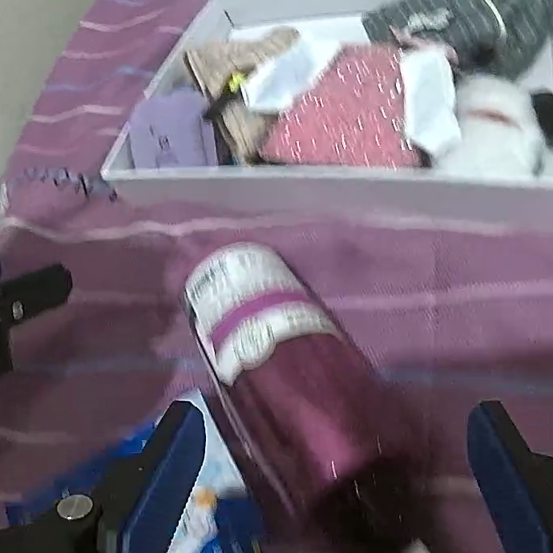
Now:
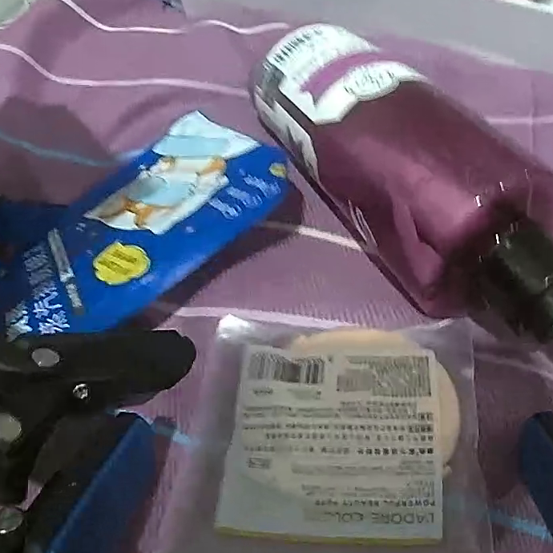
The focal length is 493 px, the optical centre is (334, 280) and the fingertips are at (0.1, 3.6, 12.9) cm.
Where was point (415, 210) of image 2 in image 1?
[289, 468]
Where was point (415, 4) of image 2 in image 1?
[311, 192]
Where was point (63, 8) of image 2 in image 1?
[22, 233]
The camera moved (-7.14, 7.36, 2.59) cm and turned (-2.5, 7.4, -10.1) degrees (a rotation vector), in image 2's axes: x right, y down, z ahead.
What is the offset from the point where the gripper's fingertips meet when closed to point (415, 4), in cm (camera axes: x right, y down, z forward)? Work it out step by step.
Same point in image 1: (311, 192)
Lens distortion: too large to triangulate
Depth by eye ≈ 20.6 cm
Right of the camera ≈ 3.9 cm
Down from the camera ≈ -13.2 cm
From the fingertips = (right, down, depth) - fingertips = (3.9, -13.2, 20.6) - (0.1, 3.6, 12.9) = (3.8, -16.8, 7.7) cm
Would closing now pinch that exact spot? no
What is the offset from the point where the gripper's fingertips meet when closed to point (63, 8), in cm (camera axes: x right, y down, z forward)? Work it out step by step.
Same point in image 1: (22, 233)
Lens distortion: too large to triangulate
Depth by eye ≈ 21.5 cm
Right of the camera ≈ -15.2 cm
Down from the camera ≈ -15.3 cm
From the fingertips = (right, down, depth) - fingertips = (-15.2, -15.3, 21.5) - (0.1, 3.6, 12.9) = (-15.3, -18.9, 8.6) cm
Would closing now pinch that exact spot? no
